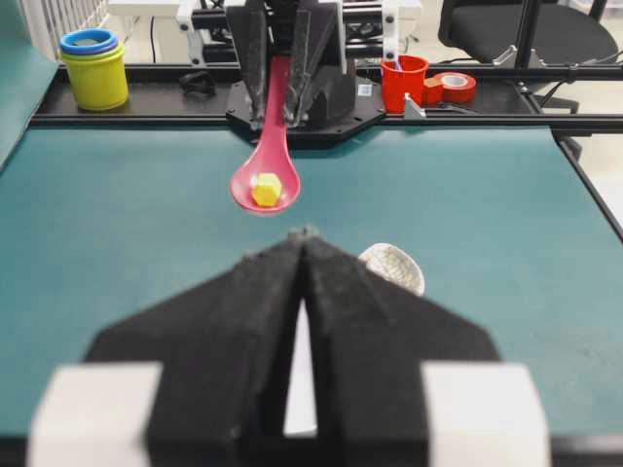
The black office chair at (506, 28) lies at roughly 181.6cm from the camera.
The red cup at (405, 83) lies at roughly 83.6cm from the camera.
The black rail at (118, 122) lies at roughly 80.5cm from the camera.
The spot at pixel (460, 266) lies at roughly 58.1cm from the camera.
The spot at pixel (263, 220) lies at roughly 63.5cm from the camera.
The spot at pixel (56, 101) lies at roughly 85.7cm from the camera.
